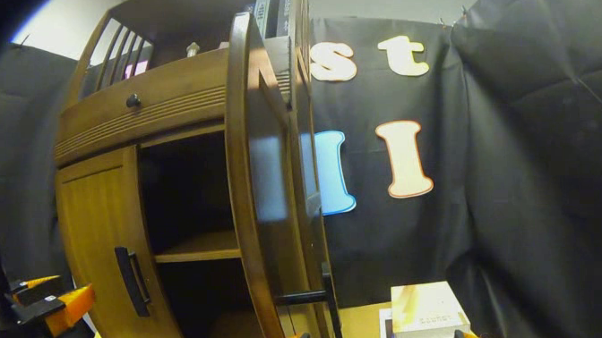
Please determine how far apart the point at column 392, row 211 and the point at column 474, row 44 are.
A. 812 millimeters B. 1729 millimeters
A

Please determine how far apart the point at column 359, row 102 and the point at column 415, row 228 are.
A. 997 millimeters B. 1652 millimeters C. 601 millimeters
C

Please determine how far apart the point at column 445, row 38 and the point at column 441, row 145 are.
A. 1342 millimeters B. 621 millimeters C. 133 millimeters D. 287 millimeters
B

